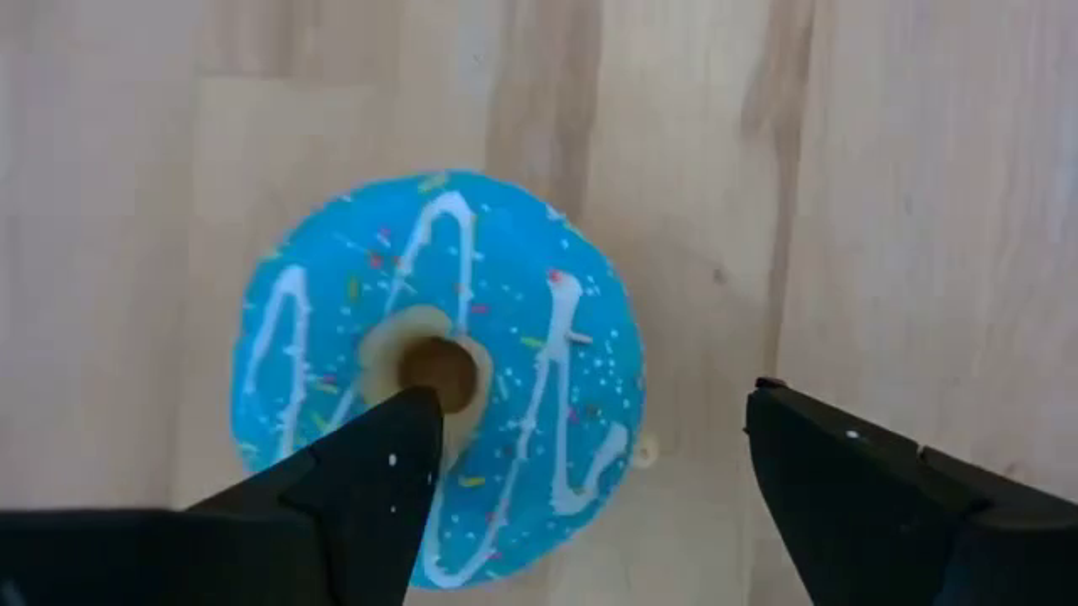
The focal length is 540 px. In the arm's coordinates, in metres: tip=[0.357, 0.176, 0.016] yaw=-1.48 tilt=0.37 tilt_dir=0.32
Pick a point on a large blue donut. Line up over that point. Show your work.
Large blue donut: at (437, 379)
Spot straight below the gripper: (592, 396)
Error right in the image ~ -0.029 m
Error up in the image ~ 0.004 m
Image right, in the arm's axes = (cos(yaw), sin(yaw)) = (cos(-1.48), sin(-1.48)) = (0.091, -0.996)
Image up, in the arm's axes = (-sin(yaw), cos(yaw)) = (0.996, 0.091)
Move = error right * image right + error up * image up = -0.029 * (0.091, -0.996) + 0.004 * (0.996, 0.091) = (0.001, 0.029) m
Target = tip + move = (0.357, 0.176) + (0.001, 0.029) = (0.358, 0.205) m
Distance to move = sqrt(0.001**2 + 0.029**2) = 0.029 m
Lined up already (within 0.02 m)? 0.029 >= 0.02, so no
